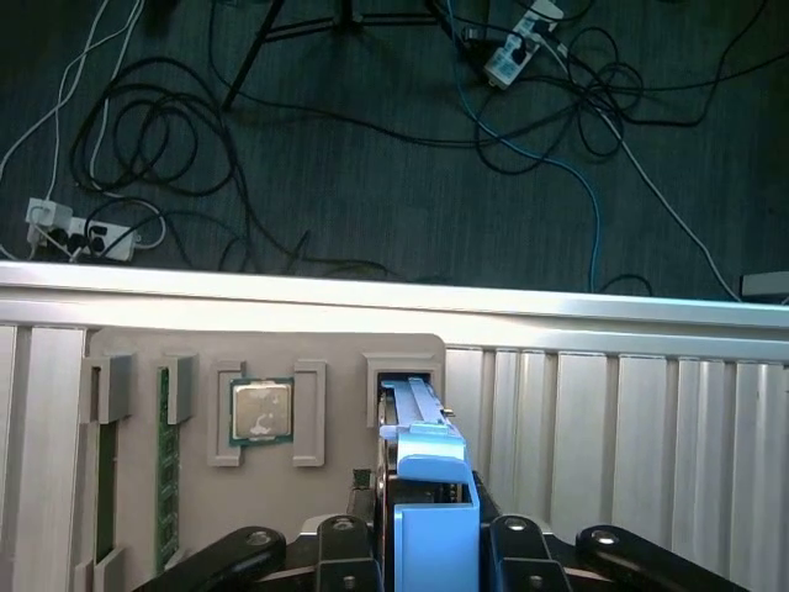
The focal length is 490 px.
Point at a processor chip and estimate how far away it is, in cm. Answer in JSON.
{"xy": [259, 401], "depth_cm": 27.9}
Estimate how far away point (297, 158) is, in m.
1.13
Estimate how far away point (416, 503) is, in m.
0.12
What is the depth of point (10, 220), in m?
1.10
